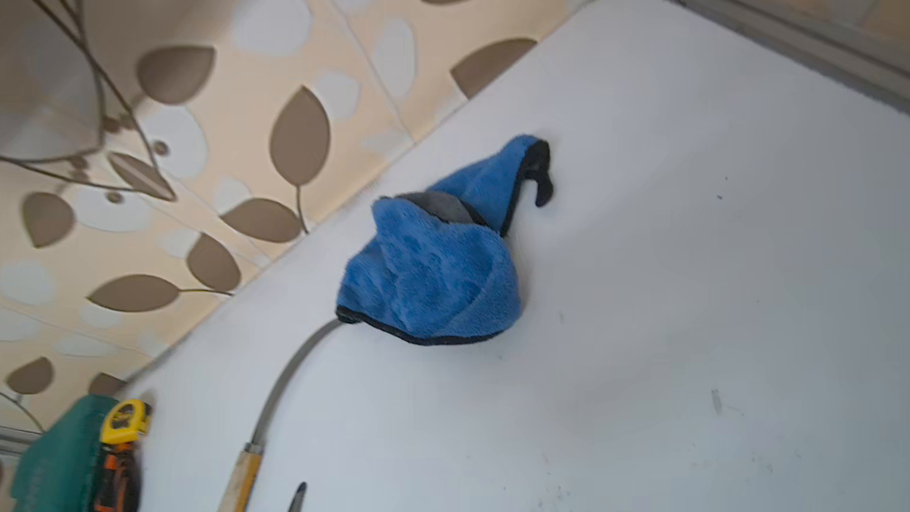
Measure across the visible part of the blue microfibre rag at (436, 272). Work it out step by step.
Physical size ≈ 17.6 cm
Opposite edges: (417, 344), (467, 166)
Size in the image = √((467 − 417)² + (344 − 166)²) = 185 px
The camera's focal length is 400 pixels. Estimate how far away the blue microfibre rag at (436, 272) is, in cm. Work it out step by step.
Depth = focal length × physical size ÷ size in the image = 400 × 17.6 ÷ 185 = 38.1 cm
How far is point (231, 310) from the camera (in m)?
0.59
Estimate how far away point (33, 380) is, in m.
0.65
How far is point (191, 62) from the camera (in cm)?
41.2
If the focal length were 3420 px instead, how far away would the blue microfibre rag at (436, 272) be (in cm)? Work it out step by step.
Depth = focal length × physical size ÷ size in the image = 3420 × 17.6 ÷ 185 = 325.4 cm
